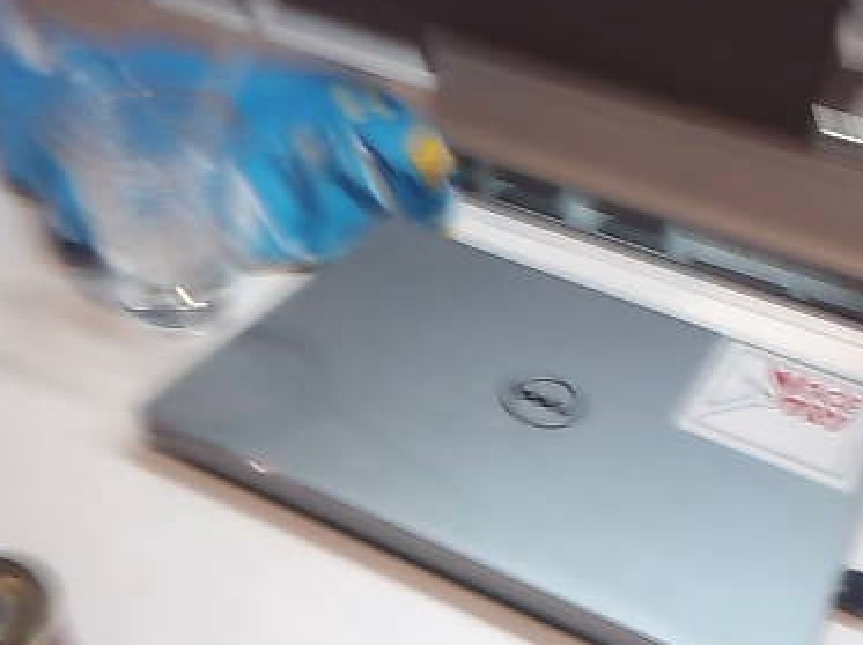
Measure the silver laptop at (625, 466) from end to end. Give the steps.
Physical size ≈ 31.1 cm
Endpoints: (275, 308), (842, 564)
Apparent size = sqrt((842 - 275)^2 + (564 - 308)^2) = 622 px
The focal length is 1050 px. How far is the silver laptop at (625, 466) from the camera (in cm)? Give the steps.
Depth = focal length * physical size / apparent size = 1050 * 31.1 / 622 = 52.5 cm
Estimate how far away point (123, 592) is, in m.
0.435
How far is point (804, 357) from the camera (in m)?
0.593
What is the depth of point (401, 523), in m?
0.449
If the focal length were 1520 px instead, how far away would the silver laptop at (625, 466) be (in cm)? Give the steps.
Depth = focal length * physical size / apparent size = 1520 * 31.1 / 622 = 76.0 cm
